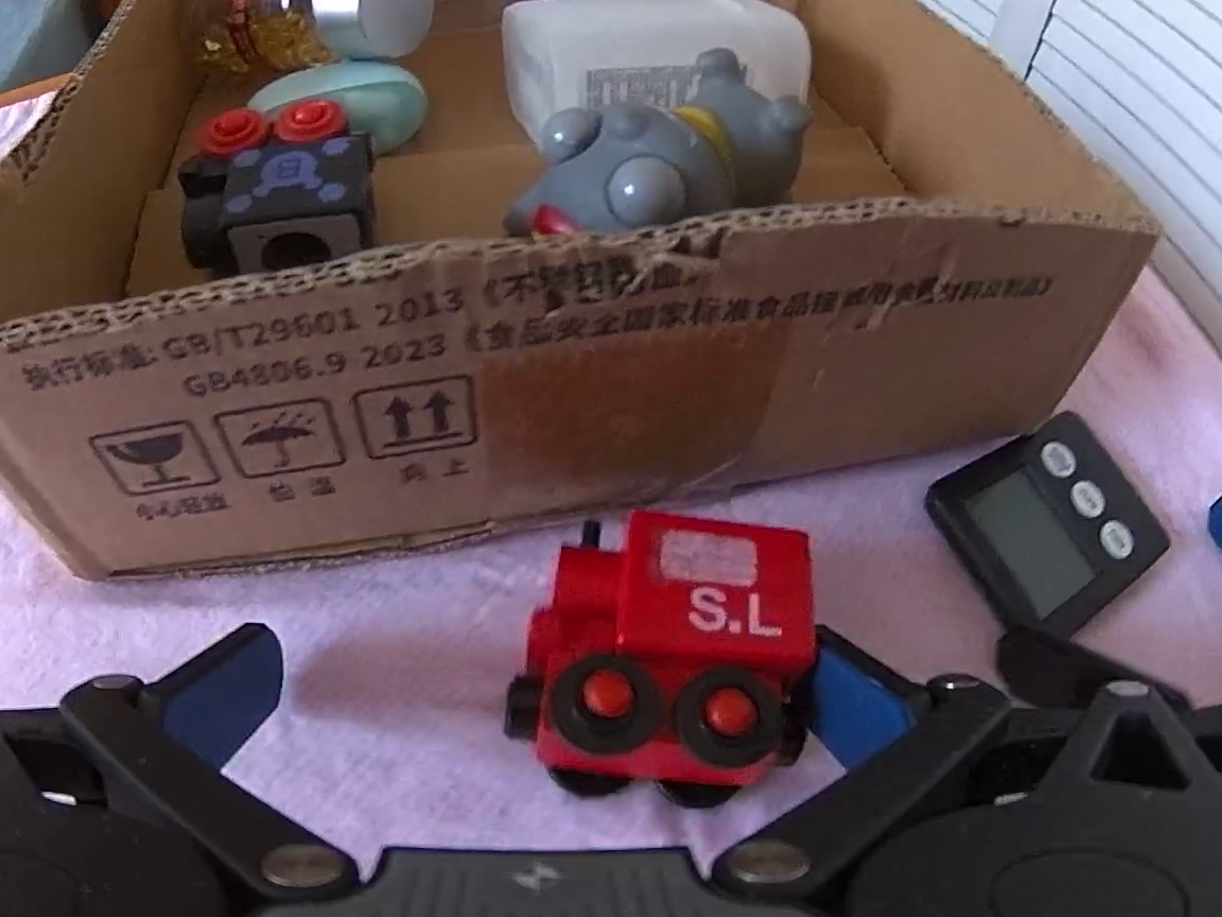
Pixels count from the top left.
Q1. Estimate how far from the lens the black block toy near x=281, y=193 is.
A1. about 6.9 inches

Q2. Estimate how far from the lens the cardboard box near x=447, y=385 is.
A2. about 5.1 inches

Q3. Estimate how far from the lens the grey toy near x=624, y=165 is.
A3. about 6.6 inches

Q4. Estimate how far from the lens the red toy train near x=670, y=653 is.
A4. about 4.6 inches

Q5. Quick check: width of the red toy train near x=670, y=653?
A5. about 1.9 inches

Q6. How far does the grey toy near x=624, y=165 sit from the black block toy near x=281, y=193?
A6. about 3.2 inches

